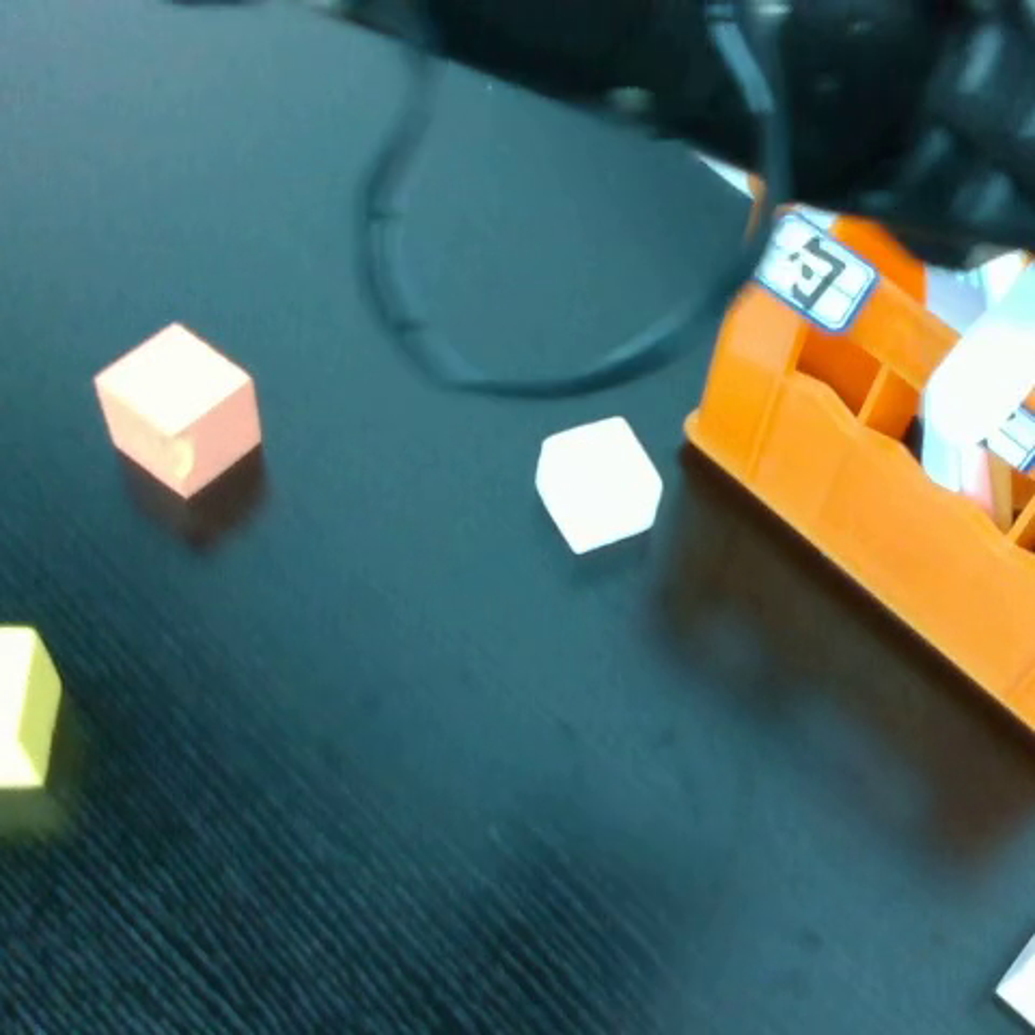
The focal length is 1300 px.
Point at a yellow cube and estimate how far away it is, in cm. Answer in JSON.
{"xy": [31, 688], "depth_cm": 39.1}
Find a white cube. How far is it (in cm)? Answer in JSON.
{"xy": [596, 475], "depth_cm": 47.2}
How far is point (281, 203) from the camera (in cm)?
53.2
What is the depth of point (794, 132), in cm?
21.9
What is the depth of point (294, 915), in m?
0.39
